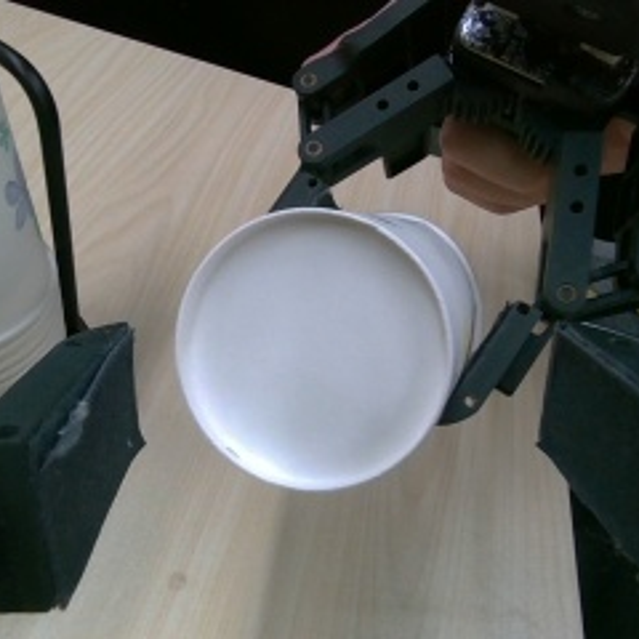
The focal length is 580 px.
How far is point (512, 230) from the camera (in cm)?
40.4
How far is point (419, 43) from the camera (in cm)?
17.1
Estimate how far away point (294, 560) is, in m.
0.21
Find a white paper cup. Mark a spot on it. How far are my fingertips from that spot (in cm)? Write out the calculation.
Where the fingertips would meet: at (334, 358), depth: about 11.4 cm
White paper cup: at (328, 312), depth: about 10.9 cm
Ahead = object depth - fingertip depth = 10.9 - 11.4 = -0.5 cm
Right of the fingertips: about -0.1 cm
Down from the fingertips: about -0.9 cm
Distance = sqrt(ahead^2 + right^2 + down^2) = sqrt((-0.5)^2 + (-0.1)^2 + (-0.9)^2) = 1.0 cm
